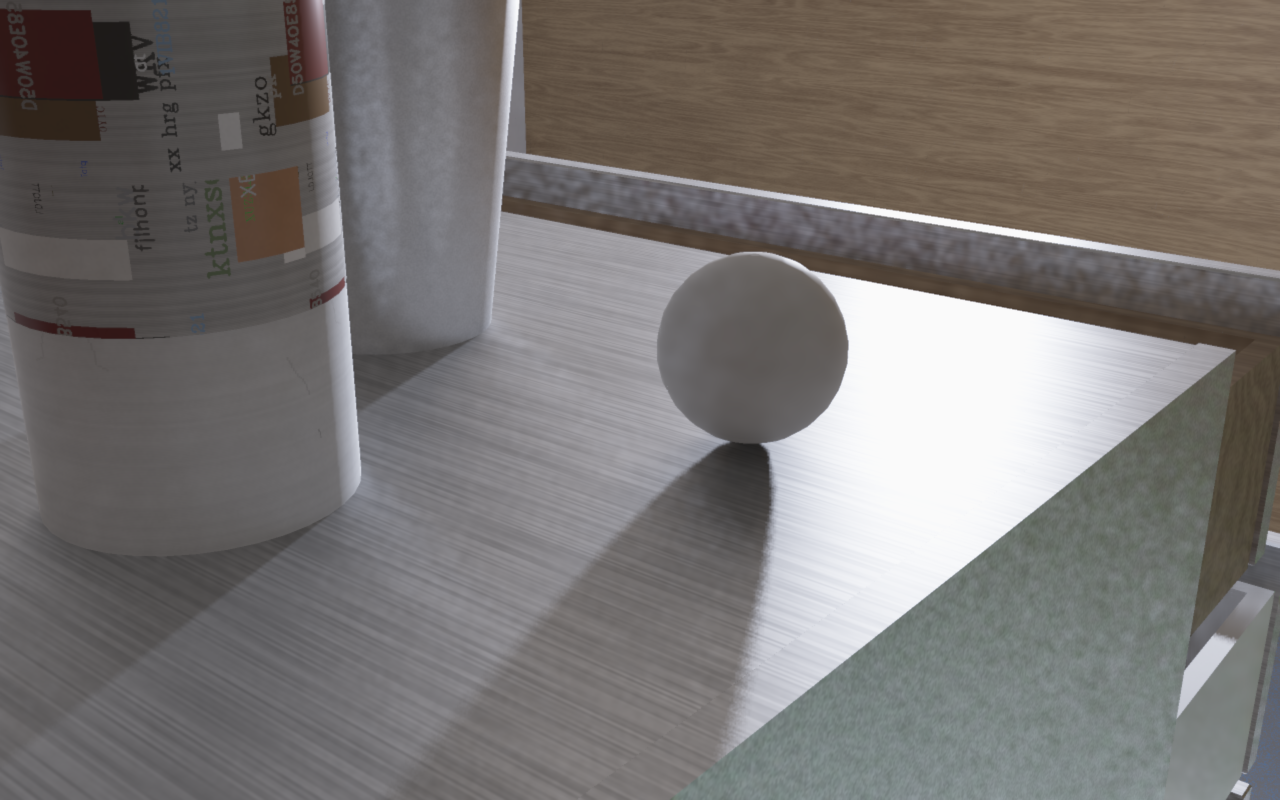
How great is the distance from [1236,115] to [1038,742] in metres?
2.963

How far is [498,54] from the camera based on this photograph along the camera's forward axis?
329 millimetres

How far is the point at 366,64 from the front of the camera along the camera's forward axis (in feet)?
1.012

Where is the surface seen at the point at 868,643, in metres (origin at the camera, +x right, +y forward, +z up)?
(0.035, 0.210, -0.038)

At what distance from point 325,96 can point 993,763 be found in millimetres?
179

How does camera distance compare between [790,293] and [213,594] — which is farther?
[790,293]

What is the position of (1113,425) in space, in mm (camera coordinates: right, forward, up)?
(103, 295, -6)

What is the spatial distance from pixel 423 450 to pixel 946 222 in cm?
30.5

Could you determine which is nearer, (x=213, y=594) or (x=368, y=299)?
(x=213, y=594)

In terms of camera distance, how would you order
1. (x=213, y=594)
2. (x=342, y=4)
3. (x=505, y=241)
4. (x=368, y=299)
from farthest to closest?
(x=505, y=241), (x=368, y=299), (x=342, y=4), (x=213, y=594)

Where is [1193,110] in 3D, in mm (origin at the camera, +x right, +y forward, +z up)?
(1210, 2969, 633)

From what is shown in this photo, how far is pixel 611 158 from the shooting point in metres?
4.166

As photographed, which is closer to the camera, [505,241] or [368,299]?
[368,299]

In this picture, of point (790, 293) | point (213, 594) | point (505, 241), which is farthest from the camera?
point (505, 241)

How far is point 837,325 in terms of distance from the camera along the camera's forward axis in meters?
0.272

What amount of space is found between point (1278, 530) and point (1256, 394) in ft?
9.666

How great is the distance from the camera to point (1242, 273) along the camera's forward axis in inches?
18.03

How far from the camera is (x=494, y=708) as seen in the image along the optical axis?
19.4 centimetres

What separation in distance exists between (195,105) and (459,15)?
11.1 cm

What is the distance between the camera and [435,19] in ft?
1.016

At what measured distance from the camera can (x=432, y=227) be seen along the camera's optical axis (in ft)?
1.086

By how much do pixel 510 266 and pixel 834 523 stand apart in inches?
7.83

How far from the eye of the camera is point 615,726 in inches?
7.46
